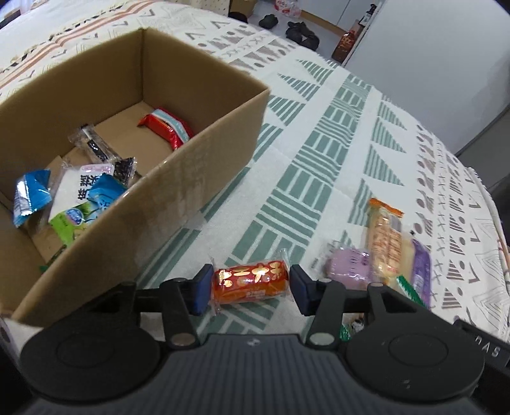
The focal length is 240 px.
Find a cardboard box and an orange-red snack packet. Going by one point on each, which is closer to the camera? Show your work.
Cardboard box: at (140, 71), depth: about 19.4 cm
Orange-red snack packet: at (263, 280), depth: about 15.4 cm
Compare the depths: 15.4 < 19.4
Closer to the camera: orange-red snack packet
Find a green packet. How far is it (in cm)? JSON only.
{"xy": [69, 223], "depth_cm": 10.8}
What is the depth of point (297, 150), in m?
0.267
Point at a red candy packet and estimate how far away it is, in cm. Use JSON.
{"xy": [160, 121], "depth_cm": 20.4}
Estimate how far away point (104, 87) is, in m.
0.173
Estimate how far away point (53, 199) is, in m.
0.137
